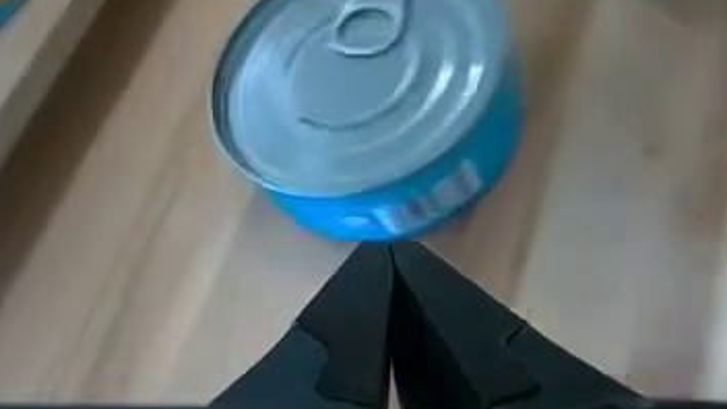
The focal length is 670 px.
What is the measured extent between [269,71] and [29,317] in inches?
4.67

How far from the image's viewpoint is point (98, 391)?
200 millimetres

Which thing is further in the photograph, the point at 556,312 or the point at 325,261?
the point at 325,261

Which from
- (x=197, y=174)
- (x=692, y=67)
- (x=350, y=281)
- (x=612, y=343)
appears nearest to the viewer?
(x=350, y=281)

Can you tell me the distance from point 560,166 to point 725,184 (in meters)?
0.039

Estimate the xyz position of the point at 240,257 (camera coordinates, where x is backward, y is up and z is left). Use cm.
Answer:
(-20.5, -1.6, 3.8)

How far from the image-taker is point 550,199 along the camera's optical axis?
18.1 cm

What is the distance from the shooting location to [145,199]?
8.96 inches

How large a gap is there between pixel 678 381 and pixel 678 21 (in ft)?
0.332

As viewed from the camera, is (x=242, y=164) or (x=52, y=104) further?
(x=52, y=104)

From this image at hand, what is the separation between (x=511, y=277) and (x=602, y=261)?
2.2 centimetres

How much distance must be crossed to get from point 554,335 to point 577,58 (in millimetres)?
83

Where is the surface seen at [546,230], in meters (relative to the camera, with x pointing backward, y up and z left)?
(-0.178, -0.006, -0.047)

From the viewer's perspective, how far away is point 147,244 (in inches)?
8.61

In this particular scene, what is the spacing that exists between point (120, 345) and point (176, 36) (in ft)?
0.407

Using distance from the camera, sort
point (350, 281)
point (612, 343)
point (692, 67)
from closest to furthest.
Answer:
point (350, 281) < point (612, 343) < point (692, 67)

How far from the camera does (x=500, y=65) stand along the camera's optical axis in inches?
6.55

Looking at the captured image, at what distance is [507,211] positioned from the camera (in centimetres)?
18.3

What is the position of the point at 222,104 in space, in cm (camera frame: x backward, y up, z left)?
(-18.8, 2.9, 4.1)

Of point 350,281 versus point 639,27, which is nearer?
point 350,281

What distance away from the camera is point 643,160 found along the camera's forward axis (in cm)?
17.7

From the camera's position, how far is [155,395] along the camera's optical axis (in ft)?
0.633

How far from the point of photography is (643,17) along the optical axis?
196mm
